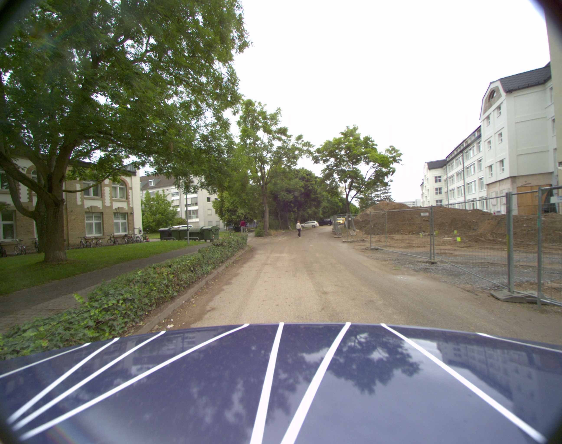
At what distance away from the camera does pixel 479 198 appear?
4234cm

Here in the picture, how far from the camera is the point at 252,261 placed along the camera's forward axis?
889 centimetres

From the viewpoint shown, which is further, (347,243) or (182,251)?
(347,243)

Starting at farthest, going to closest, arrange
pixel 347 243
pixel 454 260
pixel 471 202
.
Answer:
pixel 471 202 > pixel 347 243 > pixel 454 260

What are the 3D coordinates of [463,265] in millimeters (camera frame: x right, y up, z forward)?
(6496, -1493, 7078)

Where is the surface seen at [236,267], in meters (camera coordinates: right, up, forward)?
(-1.78, -1.68, 7.69)

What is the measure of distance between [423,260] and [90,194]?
102 ft

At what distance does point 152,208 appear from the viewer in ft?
120

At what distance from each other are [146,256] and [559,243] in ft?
64.9

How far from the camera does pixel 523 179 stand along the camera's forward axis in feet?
84.5

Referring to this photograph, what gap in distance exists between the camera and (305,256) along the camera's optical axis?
973cm

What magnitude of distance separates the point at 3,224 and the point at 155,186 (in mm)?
44096

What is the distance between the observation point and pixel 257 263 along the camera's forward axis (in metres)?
8.29

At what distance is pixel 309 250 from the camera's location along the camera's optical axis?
11.6 meters

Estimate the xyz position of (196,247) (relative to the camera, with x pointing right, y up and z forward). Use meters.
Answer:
(-6.18, -1.65, 14.24)

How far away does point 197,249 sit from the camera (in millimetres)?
12646

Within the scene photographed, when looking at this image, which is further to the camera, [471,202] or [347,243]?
[471,202]

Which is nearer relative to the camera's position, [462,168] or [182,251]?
[182,251]

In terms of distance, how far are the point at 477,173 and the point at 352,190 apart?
38.3 m

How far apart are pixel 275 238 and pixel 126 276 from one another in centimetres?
1483

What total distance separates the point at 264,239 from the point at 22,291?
596 inches

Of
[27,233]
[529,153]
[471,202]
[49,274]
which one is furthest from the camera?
[471,202]

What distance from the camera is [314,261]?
852 centimetres
